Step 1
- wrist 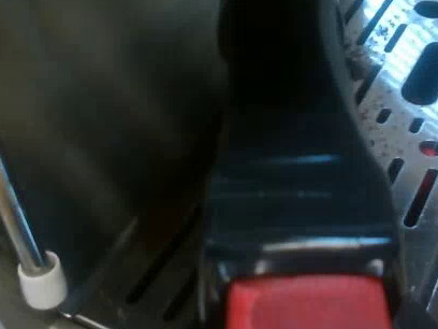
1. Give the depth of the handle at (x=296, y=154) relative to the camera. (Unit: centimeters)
9.1
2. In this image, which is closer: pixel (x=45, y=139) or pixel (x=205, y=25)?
pixel (x=45, y=139)
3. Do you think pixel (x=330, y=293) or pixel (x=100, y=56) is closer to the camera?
pixel (x=330, y=293)
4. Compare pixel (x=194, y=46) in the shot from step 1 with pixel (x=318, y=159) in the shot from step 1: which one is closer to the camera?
pixel (x=318, y=159) in the shot from step 1
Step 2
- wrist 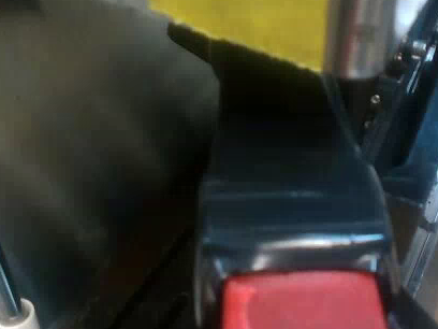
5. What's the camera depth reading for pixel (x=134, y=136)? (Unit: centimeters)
25.7
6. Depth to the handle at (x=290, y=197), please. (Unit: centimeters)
8.8
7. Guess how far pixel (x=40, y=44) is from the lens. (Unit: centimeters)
19.1
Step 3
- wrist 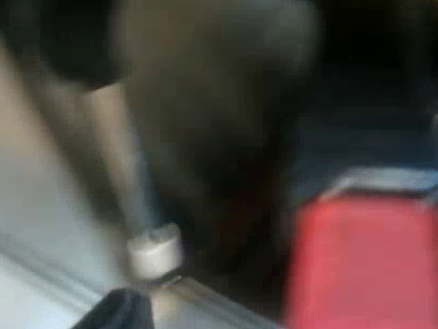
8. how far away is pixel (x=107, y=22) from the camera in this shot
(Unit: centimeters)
16.6
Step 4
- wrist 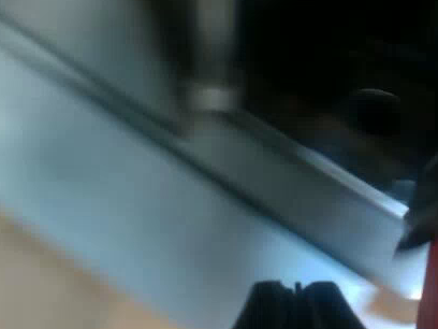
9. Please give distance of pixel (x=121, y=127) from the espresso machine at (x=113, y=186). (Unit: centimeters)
2.4
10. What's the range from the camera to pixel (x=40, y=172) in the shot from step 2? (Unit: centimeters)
21.0
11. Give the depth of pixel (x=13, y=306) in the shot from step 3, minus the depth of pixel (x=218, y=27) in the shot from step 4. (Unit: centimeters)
8.4
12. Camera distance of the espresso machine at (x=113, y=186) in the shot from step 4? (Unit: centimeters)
25.1
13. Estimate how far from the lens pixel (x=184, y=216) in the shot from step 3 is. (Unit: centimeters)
25.7
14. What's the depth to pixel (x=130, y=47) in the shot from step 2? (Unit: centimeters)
23.4
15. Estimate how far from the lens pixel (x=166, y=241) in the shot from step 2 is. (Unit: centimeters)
27.7
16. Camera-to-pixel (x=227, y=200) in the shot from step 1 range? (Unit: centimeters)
8.5
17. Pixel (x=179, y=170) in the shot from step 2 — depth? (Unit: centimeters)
30.4
